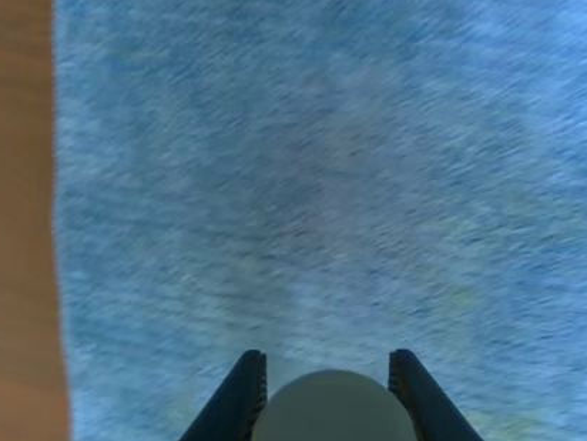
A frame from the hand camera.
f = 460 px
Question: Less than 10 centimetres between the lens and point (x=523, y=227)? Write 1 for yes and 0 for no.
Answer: 0

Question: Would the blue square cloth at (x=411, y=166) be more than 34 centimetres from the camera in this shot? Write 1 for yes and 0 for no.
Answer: 0

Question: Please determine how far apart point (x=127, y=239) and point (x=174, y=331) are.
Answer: 5.0 centimetres

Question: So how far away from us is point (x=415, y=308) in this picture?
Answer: 19.8 centimetres

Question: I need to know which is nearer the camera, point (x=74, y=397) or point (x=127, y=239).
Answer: Point (x=127, y=239)

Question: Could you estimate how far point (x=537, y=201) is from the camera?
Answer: 17.6 centimetres

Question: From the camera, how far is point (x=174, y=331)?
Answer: 22.5 centimetres

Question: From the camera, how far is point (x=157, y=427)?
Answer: 24.5 centimetres

